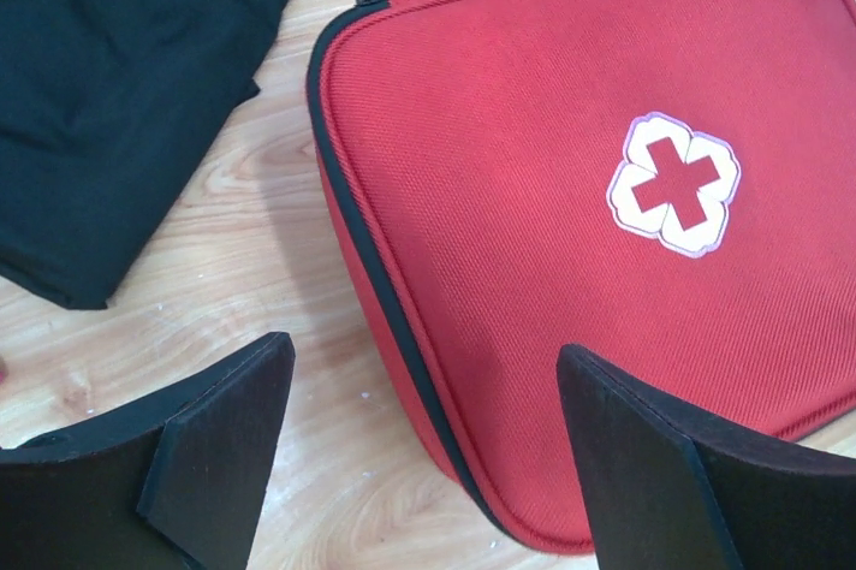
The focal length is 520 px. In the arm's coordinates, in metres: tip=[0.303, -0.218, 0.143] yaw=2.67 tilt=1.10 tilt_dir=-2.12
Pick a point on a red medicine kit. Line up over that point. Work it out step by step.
Red medicine kit: pixel (623, 166)
Where the gripper would land: (407, 361)
Offset right in the picture ≈ 0.086 m
Offset up in the picture ≈ 0.081 m
Picture right, in the arm's axes = (cos(yaw), sin(yaw)) = (cos(2.67), sin(2.67)) = (-0.891, 0.454)
Picture up, in the arm's axes = (-sin(yaw), cos(yaw)) = (-0.454, -0.891)
Move = offset right × picture right + offset up × picture up = 0.086 × (-0.891, 0.454) + 0.081 × (-0.454, -0.891) = (-0.113, -0.033) m
Goal = tip + move = (0.303, -0.218) + (-0.113, -0.033) = (0.190, -0.251) m
Length of the move = √((-0.113)² + (-0.033)²) = 0.118 m
Lined up already (within 0.02 m)? 0.118 ≥ 0.02, so no
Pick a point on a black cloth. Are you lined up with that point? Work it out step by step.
Black cloth: pixel (77, 89)
Where the gripper would land: (407, 361)
Offset right in the picture ≈ -0.164 m
Offset up in the picture ≈ 0.136 m
Picture right, in the arm's axes = (cos(yaw), sin(yaw)) = (cos(2.67), sin(2.67)) = (-0.891, 0.454)
Picture up, in the arm's axes = (-sin(yaw), cos(yaw)) = (-0.454, -0.891)
Move = offset right × picture right + offset up × picture up = -0.164 × (-0.891, 0.454) + 0.136 × (-0.454, -0.891) = (0.084, -0.196) m
Goal = tip + move = (0.303, -0.218) + (0.084, -0.196) = (0.387, -0.414) m
Length of the move = √(0.084² + (-0.196)²) = 0.213 m
Lined up (within 0.02 m)? 0.213 ≥ 0.02, so no
